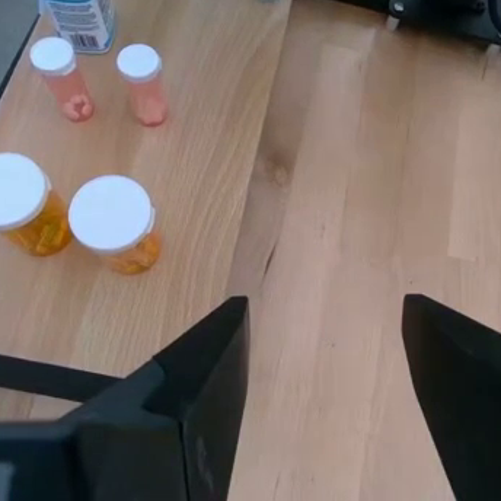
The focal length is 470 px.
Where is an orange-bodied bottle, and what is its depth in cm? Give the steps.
Location: (51, 50)
Opposite edges: (43, 38), (84, 120)
Apparent size = √((84 − 43)² + (120 − 38)²) = 92 px
Real size ≈ 6.3 cm
Depth = focal length × real size ÷ apparent size = 470 × 6.3 ÷ 92 = 32.2 cm
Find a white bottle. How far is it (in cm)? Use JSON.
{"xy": [91, 6], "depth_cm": 32.8}
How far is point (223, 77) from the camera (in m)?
0.38
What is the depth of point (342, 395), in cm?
35.1
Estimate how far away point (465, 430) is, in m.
0.08
